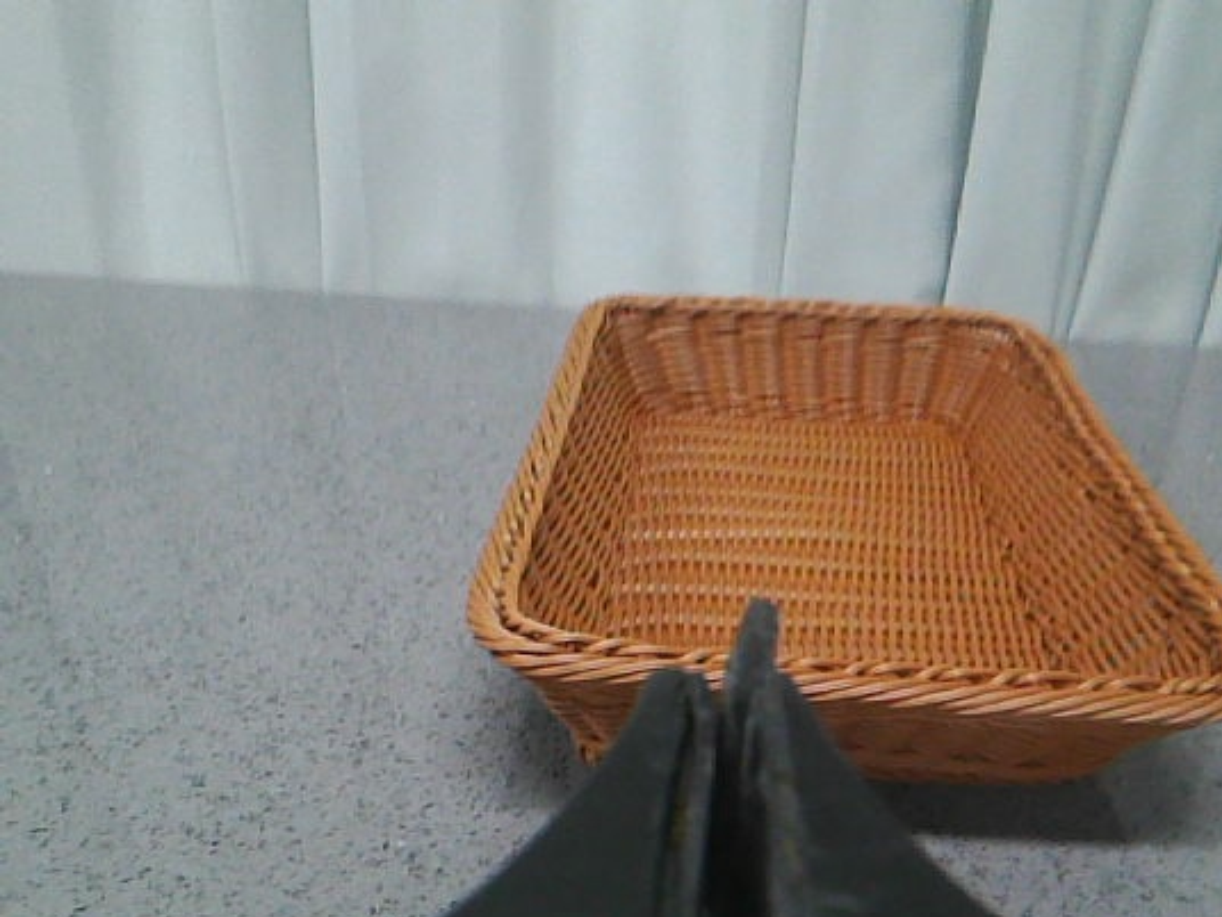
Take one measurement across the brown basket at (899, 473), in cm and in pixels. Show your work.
Real size ≈ 24.3 cm
Opposite edges: (495, 523), (1203, 557)
Size in pixels = √((1203 − 495)² + (557 − 523)²) = 709 px
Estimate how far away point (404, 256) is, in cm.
77.1
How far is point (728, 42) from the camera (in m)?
0.707
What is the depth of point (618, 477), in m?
0.518
